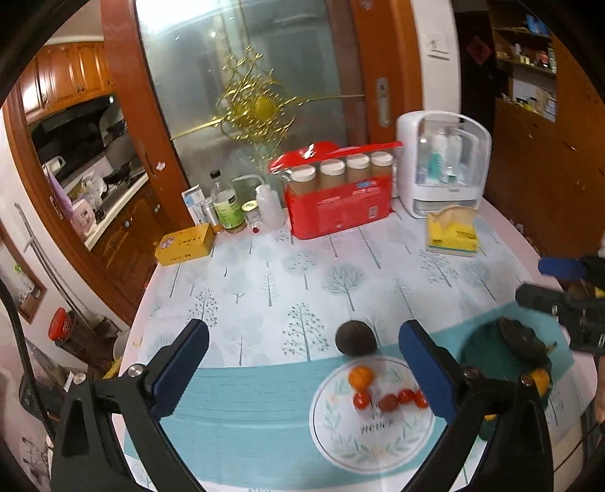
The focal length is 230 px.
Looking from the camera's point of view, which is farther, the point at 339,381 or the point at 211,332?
the point at 211,332

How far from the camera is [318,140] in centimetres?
64.4

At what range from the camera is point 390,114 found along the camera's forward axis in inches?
22.61

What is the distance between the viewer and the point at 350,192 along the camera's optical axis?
0.522 metres

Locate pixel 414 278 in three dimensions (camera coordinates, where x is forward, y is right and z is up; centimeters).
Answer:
(46.0, 24.4, -4.8)

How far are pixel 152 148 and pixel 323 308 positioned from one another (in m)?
0.671

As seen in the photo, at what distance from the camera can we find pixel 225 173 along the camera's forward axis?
0.585 meters

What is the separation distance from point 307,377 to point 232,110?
0.679 metres

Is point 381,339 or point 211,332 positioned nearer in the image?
point 381,339

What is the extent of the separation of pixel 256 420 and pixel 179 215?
68.8 cm

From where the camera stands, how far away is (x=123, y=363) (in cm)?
39.9

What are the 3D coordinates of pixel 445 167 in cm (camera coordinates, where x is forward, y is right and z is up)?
(51.0, 39.2, 24.2)

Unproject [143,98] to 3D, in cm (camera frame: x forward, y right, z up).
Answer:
(44.0, -46.0, 45.8)

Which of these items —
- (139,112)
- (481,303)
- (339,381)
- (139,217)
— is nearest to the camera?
(339,381)

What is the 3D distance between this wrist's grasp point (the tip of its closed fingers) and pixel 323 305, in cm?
33.4

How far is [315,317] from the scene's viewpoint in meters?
0.438

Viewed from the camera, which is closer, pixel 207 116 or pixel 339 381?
pixel 339 381

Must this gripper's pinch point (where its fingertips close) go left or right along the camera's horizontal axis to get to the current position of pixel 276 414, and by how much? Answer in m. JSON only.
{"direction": "left", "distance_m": 0.040}

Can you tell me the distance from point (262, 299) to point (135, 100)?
688 mm

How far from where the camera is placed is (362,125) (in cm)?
61.6

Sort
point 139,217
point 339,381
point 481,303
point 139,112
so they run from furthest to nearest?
1. point 139,217
2. point 139,112
3. point 481,303
4. point 339,381

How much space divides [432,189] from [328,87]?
1.328ft

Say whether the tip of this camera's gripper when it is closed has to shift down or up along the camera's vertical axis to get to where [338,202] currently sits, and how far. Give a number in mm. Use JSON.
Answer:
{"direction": "up", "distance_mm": 162}

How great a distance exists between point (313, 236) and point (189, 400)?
1.573 ft

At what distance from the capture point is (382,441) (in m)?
0.251

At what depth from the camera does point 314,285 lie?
1.629 ft

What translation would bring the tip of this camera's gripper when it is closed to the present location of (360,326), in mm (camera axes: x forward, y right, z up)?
(219, 94, -77)
